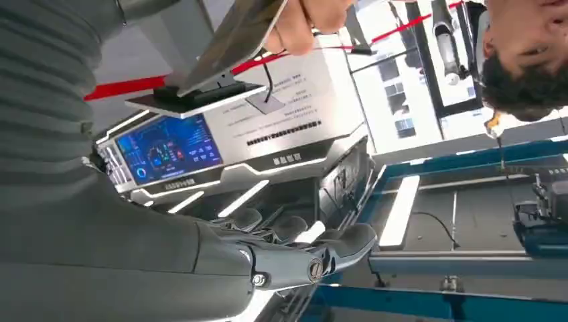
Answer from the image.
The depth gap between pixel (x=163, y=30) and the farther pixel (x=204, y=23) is 17.8 cm.
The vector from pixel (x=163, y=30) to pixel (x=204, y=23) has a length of 23.6 cm.
